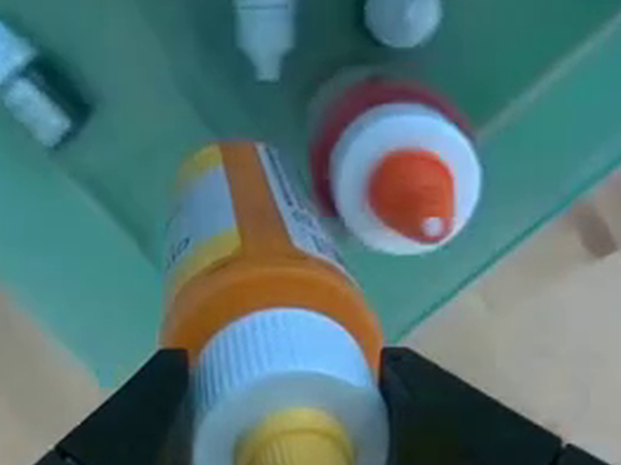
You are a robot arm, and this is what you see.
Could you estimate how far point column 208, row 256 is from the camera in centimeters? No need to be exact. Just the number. 12
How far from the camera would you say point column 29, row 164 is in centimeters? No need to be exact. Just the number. 24
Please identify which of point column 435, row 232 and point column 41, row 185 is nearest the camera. point column 435, row 232
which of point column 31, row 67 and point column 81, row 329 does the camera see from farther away point column 81, row 329
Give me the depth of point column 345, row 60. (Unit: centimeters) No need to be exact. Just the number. 23
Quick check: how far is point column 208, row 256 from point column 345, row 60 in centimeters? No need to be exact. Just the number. 13
